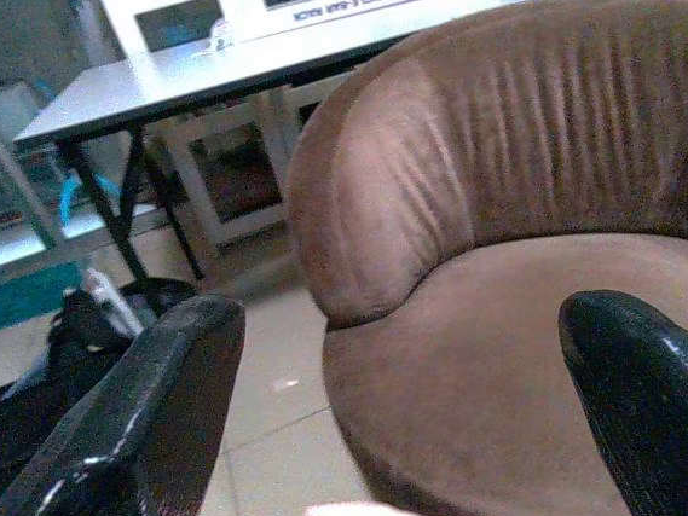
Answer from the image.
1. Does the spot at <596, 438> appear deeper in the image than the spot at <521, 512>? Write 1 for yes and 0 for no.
0
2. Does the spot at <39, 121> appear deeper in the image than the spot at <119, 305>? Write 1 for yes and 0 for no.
0
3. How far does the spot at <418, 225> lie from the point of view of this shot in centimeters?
80.0
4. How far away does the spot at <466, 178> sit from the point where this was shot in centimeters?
82.7
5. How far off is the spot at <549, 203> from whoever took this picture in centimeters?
83.3
